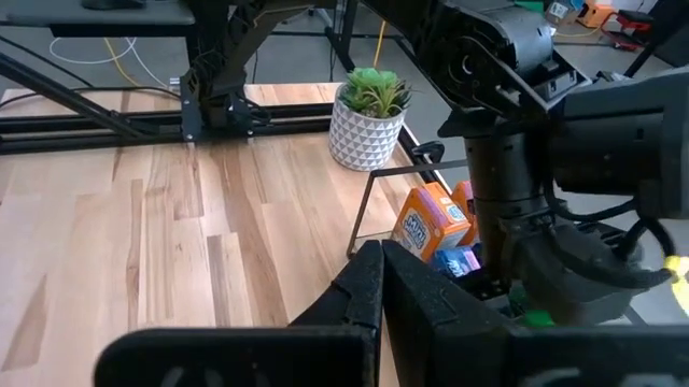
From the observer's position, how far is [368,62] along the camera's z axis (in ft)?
9.36

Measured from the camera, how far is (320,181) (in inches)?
25.59

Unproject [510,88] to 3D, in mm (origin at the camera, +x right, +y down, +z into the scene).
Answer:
(99, -66, 214)

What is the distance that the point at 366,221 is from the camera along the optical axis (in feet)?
1.98

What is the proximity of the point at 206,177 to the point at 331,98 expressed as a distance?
14.29 inches

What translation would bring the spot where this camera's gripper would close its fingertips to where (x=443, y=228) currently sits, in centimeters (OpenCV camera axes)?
(9.4, 1.9, 28.7)

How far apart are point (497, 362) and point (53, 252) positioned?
1.977ft

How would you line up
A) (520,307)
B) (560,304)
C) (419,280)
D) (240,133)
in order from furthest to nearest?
(240,133)
(520,307)
(560,304)
(419,280)

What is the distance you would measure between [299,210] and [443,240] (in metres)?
0.28

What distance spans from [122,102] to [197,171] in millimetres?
248

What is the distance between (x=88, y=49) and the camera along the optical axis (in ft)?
6.62

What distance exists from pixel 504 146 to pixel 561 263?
8.5 cm

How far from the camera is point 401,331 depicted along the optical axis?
81mm

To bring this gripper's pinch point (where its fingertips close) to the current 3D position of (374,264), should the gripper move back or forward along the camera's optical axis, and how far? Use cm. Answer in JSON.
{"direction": "back", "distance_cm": 2.4}

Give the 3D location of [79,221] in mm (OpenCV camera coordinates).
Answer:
(-396, 38, 504)

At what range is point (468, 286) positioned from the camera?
28.0 centimetres

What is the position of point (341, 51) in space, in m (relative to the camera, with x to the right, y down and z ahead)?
(-0.070, -1.164, 2.806)

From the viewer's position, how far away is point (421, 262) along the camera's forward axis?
8.7 centimetres

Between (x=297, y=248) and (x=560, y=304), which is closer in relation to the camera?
(x=560, y=304)

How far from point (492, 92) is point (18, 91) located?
0.84 meters

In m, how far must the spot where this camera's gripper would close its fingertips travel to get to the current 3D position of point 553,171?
0.17

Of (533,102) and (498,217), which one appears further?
(498,217)

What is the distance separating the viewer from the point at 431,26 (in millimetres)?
244

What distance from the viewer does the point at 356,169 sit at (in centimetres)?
67.7

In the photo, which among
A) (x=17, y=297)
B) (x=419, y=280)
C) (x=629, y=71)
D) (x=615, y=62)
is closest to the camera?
(x=419, y=280)

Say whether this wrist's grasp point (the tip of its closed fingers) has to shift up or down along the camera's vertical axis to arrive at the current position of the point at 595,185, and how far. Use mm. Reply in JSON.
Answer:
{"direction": "up", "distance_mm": 25}
